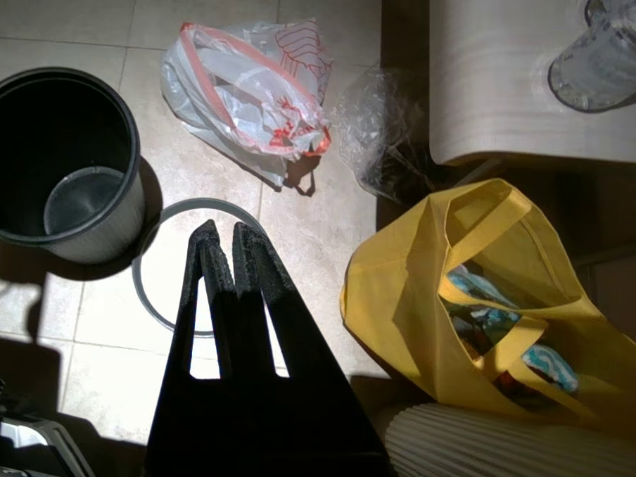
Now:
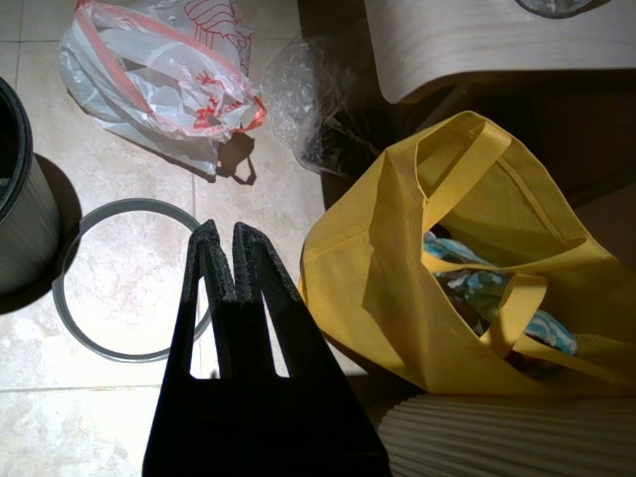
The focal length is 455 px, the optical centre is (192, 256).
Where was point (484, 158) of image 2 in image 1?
[507, 218]
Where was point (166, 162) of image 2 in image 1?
[240, 169]
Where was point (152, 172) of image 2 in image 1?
[227, 176]
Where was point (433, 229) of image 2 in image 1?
[464, 265]
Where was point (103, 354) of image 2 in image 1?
[166, 326]
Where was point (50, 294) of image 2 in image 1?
[129, 269]
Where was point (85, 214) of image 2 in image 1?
[166, 206]
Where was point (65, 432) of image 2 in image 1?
[129, 383]
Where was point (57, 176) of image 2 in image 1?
[146, 171]
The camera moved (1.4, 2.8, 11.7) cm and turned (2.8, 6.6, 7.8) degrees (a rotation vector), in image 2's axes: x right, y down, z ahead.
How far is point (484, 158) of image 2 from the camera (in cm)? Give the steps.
Match in image 1: (507, 218)
Lens distortion: too large to triangulate
Estimated depth ≈ 39.8 cm
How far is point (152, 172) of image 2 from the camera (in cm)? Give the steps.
Match in image 1: (227, 176)
Lens distortion: small
With the camera's turn undone = (227, 176) rotated by (-2.8, -6.6, -7.8) degrees = (165, 198)
Shift in y = 198 - 172 = 26 px
Pixels from centre = 198 - 256 = -58 px
Depth = (focal length · move down - pixels from centre · move ahead) / shift = (455 · 2.8 - (-58) · 11.7) / 26 = (1274 - (-678.6)) / 26 = 1952.6 / 26 = 75.1 cm
